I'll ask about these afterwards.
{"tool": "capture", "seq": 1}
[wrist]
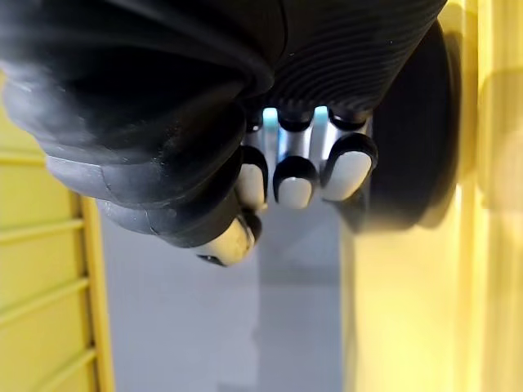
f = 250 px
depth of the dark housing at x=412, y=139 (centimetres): 16.2
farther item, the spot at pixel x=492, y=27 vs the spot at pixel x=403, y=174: spot at pixel x=403, y=174
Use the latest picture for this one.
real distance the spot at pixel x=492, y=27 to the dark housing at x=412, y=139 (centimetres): 6.5
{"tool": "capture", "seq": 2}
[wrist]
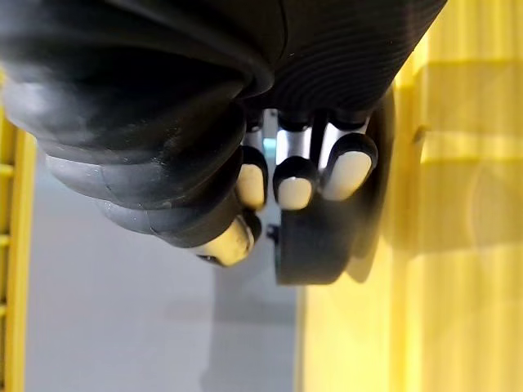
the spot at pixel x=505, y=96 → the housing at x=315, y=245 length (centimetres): 12.4
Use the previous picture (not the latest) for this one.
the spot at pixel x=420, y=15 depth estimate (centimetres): 6.2
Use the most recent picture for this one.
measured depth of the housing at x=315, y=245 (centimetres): 15.3
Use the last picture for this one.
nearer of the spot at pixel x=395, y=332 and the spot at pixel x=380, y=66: spot at pixel x=380, y=66
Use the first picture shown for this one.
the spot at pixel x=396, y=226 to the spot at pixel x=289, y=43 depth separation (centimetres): 14.1
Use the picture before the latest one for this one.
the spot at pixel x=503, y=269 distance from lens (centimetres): 14.0
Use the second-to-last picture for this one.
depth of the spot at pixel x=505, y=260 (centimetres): 14.0
